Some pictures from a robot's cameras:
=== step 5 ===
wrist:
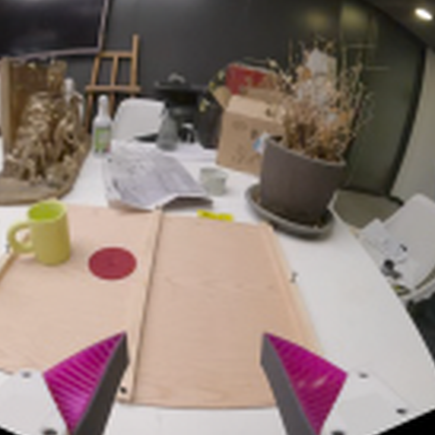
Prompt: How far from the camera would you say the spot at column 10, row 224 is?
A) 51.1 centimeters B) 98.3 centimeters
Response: A

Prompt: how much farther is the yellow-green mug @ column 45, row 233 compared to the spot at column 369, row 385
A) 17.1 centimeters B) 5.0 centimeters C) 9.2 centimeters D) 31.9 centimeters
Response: D

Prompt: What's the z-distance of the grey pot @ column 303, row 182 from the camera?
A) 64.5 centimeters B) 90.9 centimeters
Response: A

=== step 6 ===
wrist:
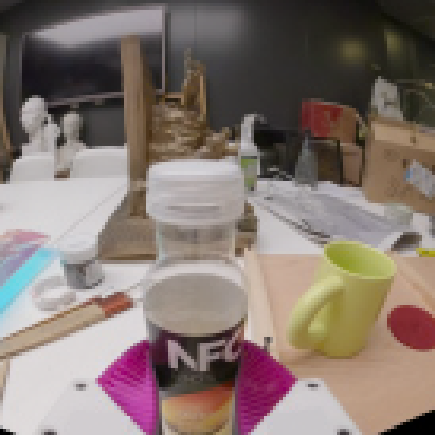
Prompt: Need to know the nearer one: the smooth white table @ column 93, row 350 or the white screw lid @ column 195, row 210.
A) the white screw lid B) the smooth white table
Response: A

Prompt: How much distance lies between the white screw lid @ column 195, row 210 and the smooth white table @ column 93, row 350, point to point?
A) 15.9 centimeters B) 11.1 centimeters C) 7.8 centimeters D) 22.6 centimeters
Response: D

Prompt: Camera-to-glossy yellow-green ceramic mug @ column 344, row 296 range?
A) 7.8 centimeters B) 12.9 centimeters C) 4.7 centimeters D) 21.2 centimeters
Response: D

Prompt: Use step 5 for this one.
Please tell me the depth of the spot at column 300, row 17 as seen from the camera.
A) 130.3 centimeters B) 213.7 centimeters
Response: B

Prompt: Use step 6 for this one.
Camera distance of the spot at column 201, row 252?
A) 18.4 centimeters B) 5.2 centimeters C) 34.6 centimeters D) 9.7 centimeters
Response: D

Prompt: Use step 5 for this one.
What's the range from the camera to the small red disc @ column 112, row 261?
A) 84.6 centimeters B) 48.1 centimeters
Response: B

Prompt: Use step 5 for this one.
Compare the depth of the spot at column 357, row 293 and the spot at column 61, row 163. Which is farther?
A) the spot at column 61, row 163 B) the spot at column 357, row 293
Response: A

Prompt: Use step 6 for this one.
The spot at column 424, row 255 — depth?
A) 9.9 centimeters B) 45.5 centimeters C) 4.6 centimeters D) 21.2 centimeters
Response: B

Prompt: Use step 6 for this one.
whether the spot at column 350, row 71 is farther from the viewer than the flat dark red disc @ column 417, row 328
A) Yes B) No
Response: A

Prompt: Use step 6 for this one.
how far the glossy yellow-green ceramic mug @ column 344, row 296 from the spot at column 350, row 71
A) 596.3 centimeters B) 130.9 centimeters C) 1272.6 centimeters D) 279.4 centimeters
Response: D

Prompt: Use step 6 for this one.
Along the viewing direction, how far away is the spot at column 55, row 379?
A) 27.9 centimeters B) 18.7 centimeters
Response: B

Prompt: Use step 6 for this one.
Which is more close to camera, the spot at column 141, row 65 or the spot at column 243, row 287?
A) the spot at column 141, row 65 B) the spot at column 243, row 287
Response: B

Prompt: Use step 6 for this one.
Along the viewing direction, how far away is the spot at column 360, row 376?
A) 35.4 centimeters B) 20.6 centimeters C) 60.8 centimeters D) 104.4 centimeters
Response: B

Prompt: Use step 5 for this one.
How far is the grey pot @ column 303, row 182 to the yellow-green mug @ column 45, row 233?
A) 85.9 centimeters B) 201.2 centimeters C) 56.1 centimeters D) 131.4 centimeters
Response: C

